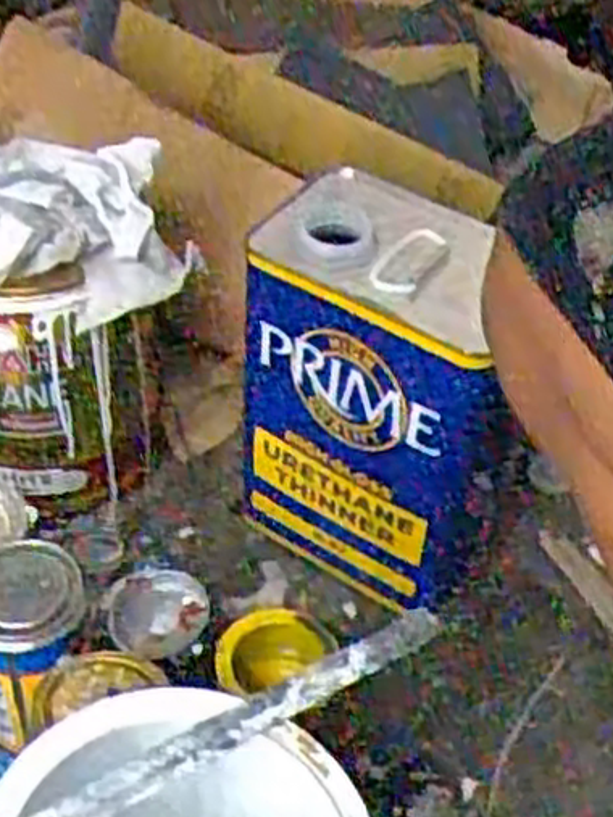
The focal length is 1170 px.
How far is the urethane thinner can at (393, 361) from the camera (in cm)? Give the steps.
Edges: (380, 178), (380, 602)
Real size ~ 27.1 cm
Size in the image = 602 - 178 = 424 px
Distance = focal length * real size / size in the image = 1170 * 27.1 / 424 = 74.8 cm
